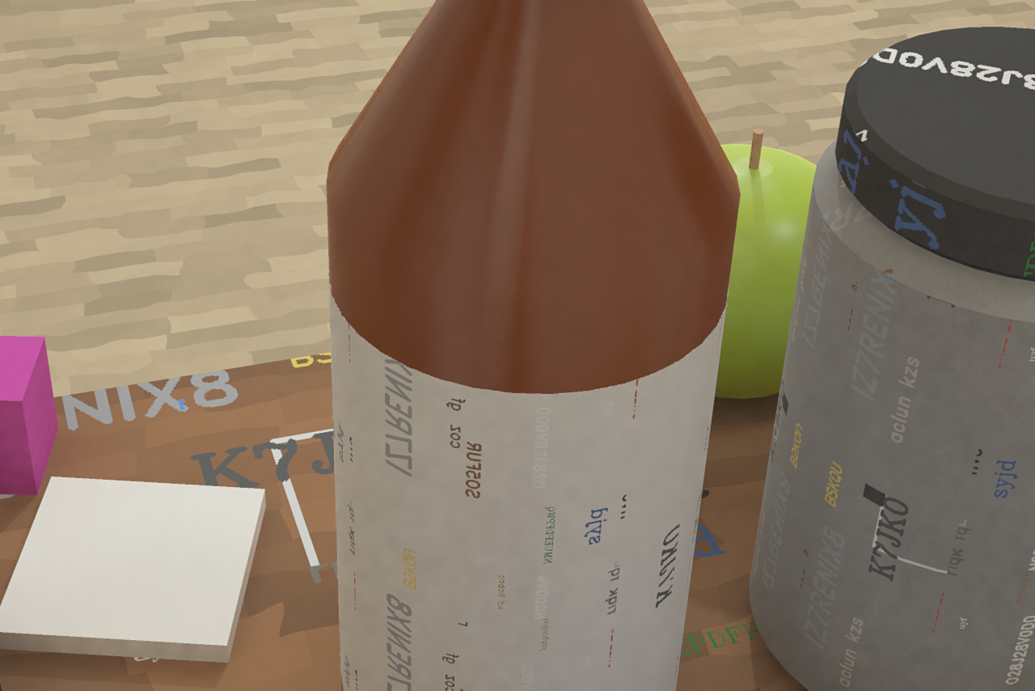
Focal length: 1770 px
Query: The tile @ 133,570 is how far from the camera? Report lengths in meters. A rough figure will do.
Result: approx. 0.4 m
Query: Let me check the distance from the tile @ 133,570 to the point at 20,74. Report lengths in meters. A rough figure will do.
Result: approx. 2.0 m
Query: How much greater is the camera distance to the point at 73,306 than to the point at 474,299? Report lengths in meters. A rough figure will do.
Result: approx. 1.6 m
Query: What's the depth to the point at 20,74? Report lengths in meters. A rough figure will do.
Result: approx. 2.3 m
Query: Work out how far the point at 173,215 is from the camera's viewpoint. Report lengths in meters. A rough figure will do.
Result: approx. 2.0 m
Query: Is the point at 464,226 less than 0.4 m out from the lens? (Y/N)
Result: Y
